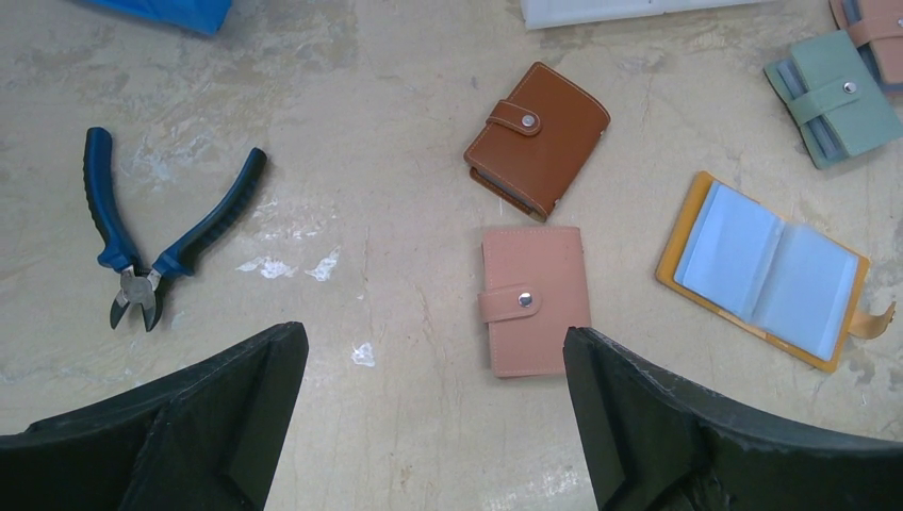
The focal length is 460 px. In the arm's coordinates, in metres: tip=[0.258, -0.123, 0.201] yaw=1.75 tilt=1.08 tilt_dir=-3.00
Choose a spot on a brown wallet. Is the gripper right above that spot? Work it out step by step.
Brown wallet: pixel (528, 153)
Spot straight below the gripper: (426, 354)
Gap right in the image ≈ 0.074 m
Gap up in the image ≈ 0.149 m
Image right, in the arm's axes = (cos(yaw), sin(yaw)) = (cos(1.75), sin(1.75)) = (-0.178, 0.984)
Image up, in the arm's axes = (-sin(yaw), cos(yaw)) = (-0.984, -0.178)
Move = gap right × image right + gap up × image up = 0.074 × (-0.178, 0.984) + 0.149 × (-0.984, -0.178) = (-0.160, 0.046) m
Target = tip + move = (0.258, -0.123) + (-0.160, 0.046) = (0.098, -0.077) m
Length of the move = √((-0.160)² + 0.046²) = 0.166 m
Lined up (within 0.02 m)? 0.166 ≥ 0.02, so no
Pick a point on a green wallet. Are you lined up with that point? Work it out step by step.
Green wallet: pixel (822, 82)
Spot straight below the gripper: (426, 354)
Gap right in the image ≈ 0.322 m
Gap up in the image ≈ 0.222 m
Image right, in the arm's axes = (cos(yaw), sin(yaw)) = (cos(1.75), sin(1.75)) = (-0.178, 0.984)
Image up, in the arm's axes = (-sin(yaw), cos(yaw)) = (-0.984, -0.178)
Move = gap right × image right + gap up × image up = 0.322 × (-0.178, 0.984) + 0.222 × (-0.984, -0.178) = (-0.276, 0.277) m
Target = tip + move = (0.258, -0.123) + (-0.276, 0.277) = (-0.018, 0.154) m
Length of the move = √((-0.276)² + 0.277²) = 0.391 m
Lined up (within 0.02 m)? 0.391 ≥ 0.02, so no
